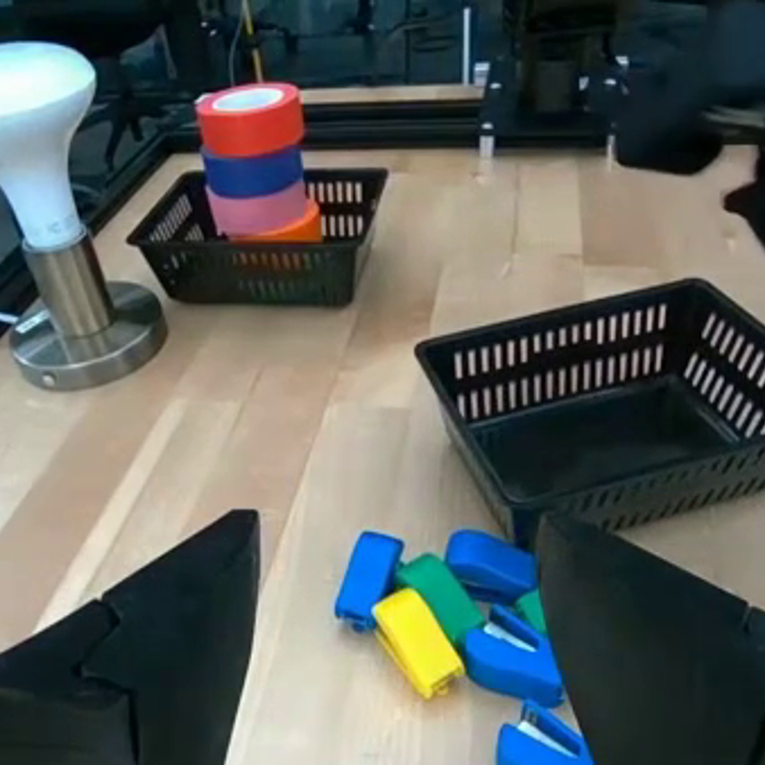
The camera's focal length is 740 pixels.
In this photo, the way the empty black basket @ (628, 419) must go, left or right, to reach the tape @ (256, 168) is left.
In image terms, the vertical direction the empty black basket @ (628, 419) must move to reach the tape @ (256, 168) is up.
